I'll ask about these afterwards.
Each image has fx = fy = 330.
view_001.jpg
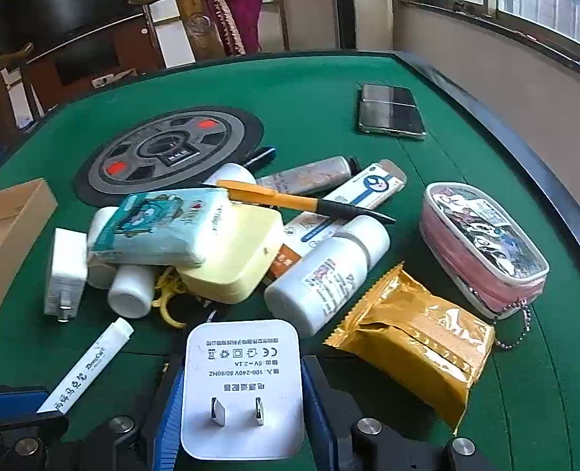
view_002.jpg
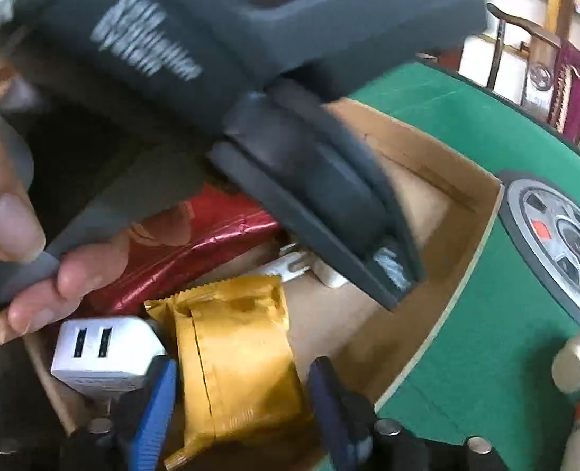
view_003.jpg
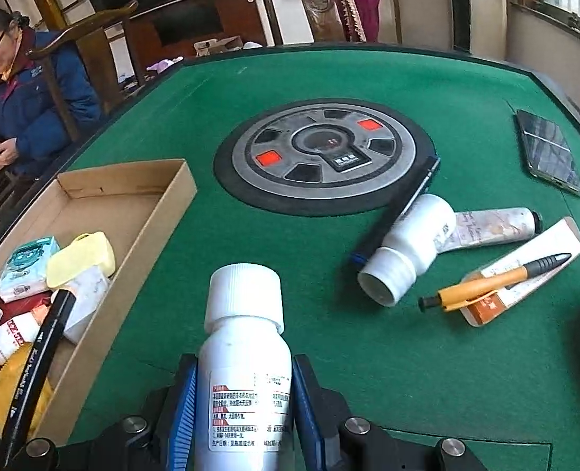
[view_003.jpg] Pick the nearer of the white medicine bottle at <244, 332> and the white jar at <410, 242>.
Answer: The white medicine bottle.
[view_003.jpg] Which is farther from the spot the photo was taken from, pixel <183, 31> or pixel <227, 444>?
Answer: Pixel <183, 31>.
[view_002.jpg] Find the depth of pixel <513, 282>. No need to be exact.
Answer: ~8 inches.
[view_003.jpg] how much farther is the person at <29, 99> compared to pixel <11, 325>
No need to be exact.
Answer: ~20 inches.
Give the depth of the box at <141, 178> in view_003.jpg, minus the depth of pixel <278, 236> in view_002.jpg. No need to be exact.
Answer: 4 inches.
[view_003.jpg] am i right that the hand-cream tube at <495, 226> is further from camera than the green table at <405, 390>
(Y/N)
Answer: Y.
